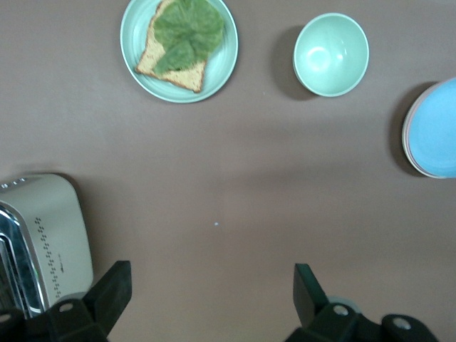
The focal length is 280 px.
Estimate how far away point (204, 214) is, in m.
0.558
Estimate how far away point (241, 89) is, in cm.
51.7
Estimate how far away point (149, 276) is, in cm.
57.4
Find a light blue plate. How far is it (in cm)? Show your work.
Location: (429, 125)
Endpoints: (429, 88), (429, 176)
Size in pixels = 176 - 88 = 88 px
True size: about 17.6 cm
Depth = focal length * true size / size in pixels = 280 * 17.6 / 88 = 56.0 cm
